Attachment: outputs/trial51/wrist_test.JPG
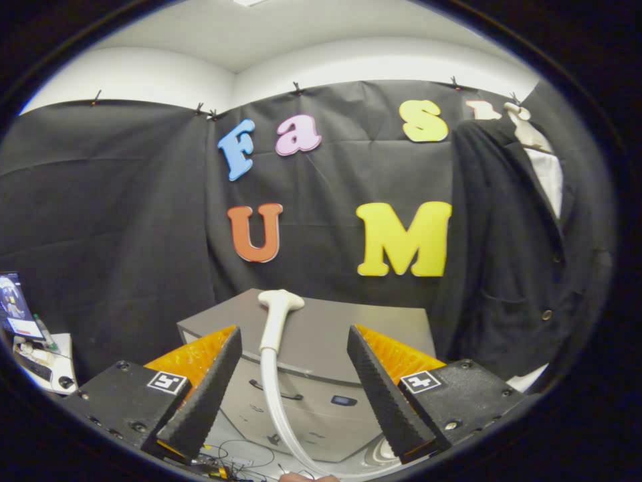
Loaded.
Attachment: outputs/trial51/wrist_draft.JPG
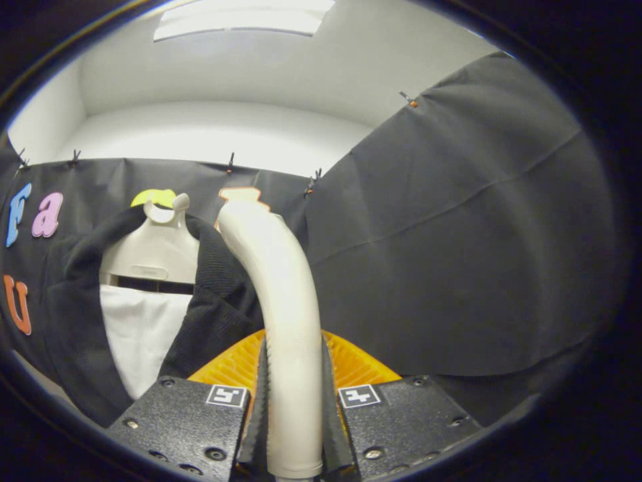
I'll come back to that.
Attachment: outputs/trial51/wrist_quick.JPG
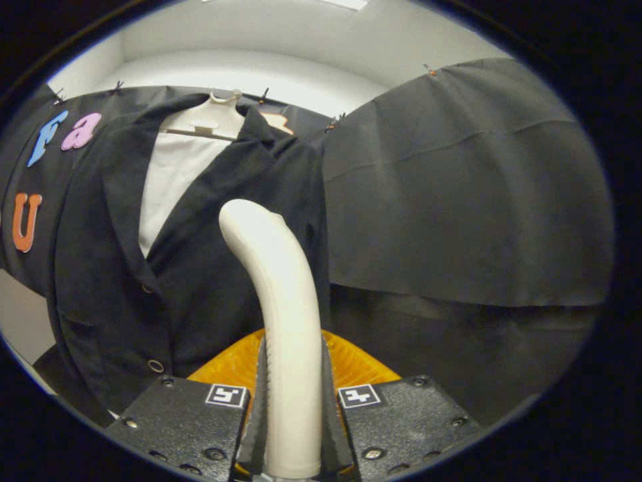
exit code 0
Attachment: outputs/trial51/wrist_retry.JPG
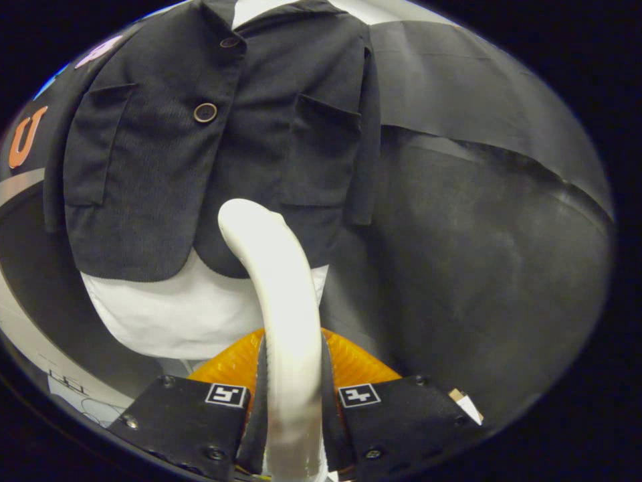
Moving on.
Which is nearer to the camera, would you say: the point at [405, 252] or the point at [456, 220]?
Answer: the point at [456, 220]
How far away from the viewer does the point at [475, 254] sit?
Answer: 33.8 centimeters
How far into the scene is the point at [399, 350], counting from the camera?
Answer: 46.3 centimeters
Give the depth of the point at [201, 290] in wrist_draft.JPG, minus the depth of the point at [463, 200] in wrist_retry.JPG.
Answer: -17.3 centimeters
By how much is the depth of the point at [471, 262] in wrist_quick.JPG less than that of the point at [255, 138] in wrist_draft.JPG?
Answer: 69.6 centimeters
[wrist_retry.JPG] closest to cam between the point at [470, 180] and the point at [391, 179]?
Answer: the point at [470, 180]
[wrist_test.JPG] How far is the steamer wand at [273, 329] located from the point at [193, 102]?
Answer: 132.5 centimeters
